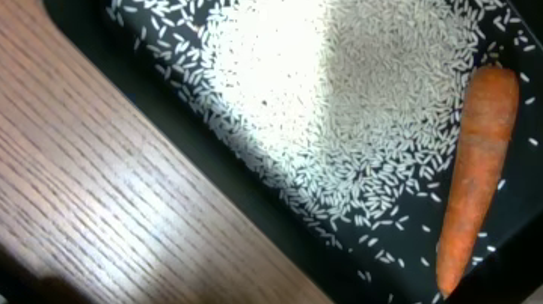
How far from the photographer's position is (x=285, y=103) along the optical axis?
10.41 inches

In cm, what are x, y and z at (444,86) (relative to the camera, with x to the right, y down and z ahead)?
(9.5, -3.6, 25.9)

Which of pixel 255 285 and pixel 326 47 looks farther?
pixel 255 285

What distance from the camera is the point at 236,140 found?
10.58 inches

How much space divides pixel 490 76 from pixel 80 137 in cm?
21.4

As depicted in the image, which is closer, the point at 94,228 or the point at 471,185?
the point at 471,185

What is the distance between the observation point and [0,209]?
0.283 m

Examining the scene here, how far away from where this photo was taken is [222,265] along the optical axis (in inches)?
11.17

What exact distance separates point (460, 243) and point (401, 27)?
0.122 metres

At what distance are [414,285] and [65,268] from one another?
19.5 cm

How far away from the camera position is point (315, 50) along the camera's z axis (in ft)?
0.852

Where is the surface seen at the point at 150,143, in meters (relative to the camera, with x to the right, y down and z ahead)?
(-0.062, -0.004, 0.274)

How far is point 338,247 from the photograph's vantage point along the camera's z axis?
27.6cm

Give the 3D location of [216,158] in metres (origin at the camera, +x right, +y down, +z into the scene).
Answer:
(-0.027, 0.004, 0.267)

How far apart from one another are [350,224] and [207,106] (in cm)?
10.1

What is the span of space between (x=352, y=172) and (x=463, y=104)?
70mm

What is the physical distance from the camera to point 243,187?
0.882 feet

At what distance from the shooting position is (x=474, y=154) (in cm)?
24.3

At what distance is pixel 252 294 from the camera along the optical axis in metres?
0.286

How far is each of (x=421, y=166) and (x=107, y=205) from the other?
0.172m
